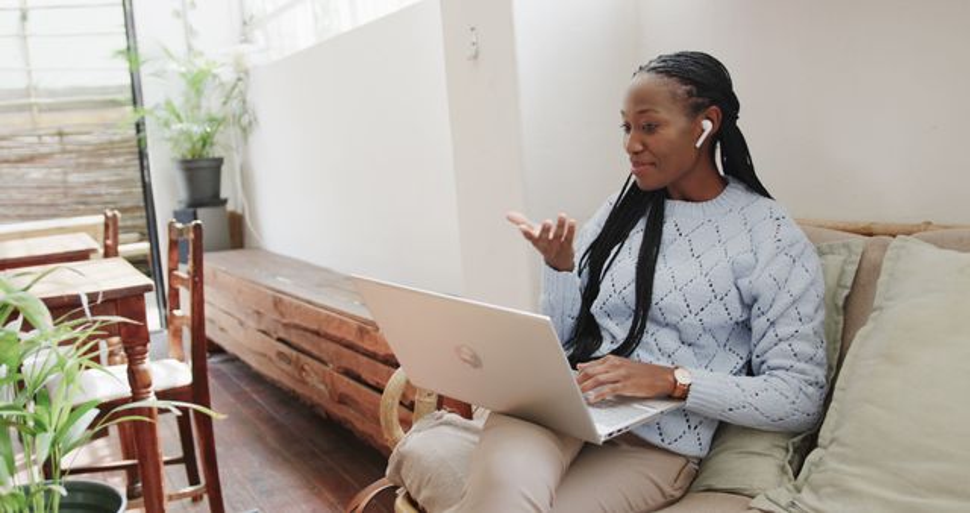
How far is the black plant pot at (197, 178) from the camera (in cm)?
551.6
